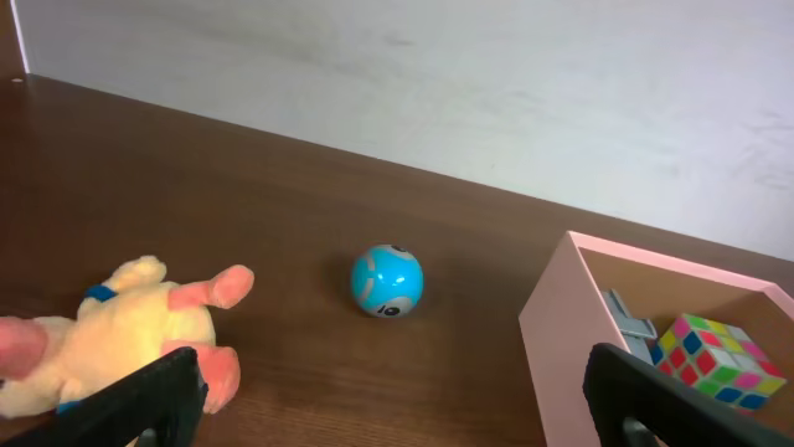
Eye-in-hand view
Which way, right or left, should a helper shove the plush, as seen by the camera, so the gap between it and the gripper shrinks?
right

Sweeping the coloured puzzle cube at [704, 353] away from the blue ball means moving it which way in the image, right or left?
right

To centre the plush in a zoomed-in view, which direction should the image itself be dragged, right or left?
right

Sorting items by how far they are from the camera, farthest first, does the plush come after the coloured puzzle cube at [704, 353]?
yes

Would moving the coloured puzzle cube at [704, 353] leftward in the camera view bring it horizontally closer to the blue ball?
yes

